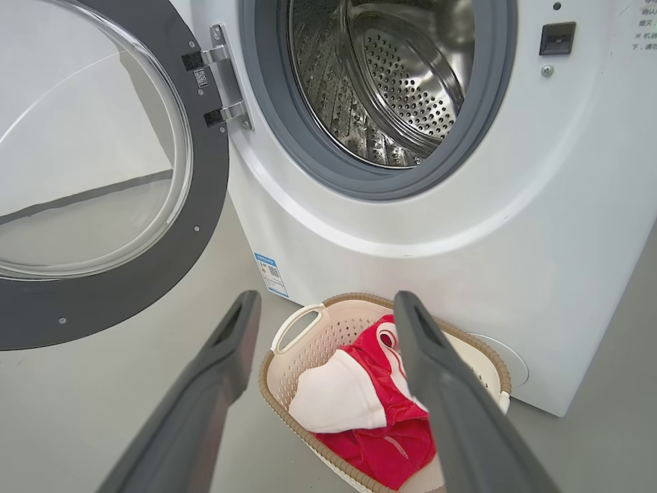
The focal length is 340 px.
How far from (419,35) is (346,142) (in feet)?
0.778

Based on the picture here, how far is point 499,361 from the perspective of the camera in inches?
15.98

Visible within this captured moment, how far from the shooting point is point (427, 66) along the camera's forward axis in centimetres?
62.6

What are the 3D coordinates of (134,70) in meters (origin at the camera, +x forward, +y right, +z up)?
(0.406, -0.244, 0.221)

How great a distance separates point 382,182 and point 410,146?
30.1 centimetres

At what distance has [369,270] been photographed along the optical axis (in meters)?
0.516

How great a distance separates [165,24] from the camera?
0.411 meters

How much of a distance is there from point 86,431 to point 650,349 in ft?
3.144

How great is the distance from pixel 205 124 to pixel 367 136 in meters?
0.318

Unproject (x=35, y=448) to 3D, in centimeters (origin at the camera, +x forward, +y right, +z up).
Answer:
(55.8, -52.2, -36.2)

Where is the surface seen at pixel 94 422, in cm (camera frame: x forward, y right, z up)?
(58.7, -42.9, -32.4)

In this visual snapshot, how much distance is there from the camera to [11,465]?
53.7 cm

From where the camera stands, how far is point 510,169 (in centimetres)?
32.7

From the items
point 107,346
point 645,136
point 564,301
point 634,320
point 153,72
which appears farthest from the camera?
point 107,346

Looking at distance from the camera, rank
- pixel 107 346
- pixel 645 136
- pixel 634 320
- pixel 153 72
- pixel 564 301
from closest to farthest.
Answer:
pixel 645 136
pixel 564 301
pixel 153 72
pixel 634 320
pixel 107 346

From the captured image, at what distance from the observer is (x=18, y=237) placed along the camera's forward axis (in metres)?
0.369

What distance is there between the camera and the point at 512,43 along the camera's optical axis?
0.273 meters

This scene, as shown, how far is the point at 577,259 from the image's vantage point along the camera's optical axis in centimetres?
32.0

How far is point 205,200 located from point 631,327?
72.7cm

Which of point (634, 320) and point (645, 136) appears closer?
point (645, 136)

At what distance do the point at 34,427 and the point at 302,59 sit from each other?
83.1 centimetres

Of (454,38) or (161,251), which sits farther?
(454,38)

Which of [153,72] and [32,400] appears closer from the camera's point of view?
[153,72]
